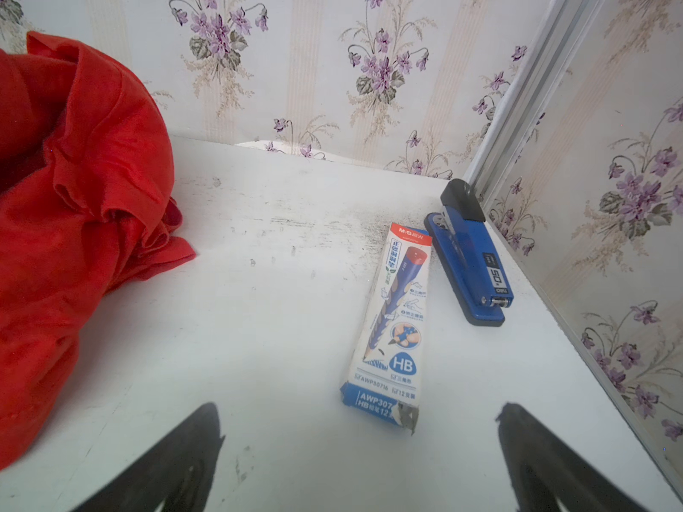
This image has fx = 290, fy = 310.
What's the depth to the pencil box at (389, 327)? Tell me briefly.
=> 21.8 centimeters or so.
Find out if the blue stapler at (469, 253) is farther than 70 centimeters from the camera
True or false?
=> false
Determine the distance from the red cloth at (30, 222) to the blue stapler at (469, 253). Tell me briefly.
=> About 30.4 centimeters, straight-line.
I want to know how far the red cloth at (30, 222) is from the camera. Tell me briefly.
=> I'd estimate 16.0 centimeters.
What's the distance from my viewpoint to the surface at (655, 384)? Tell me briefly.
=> Its depth is about 25.9 centimeters.
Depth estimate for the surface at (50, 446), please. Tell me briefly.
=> Maybe 15.2 centimeters.
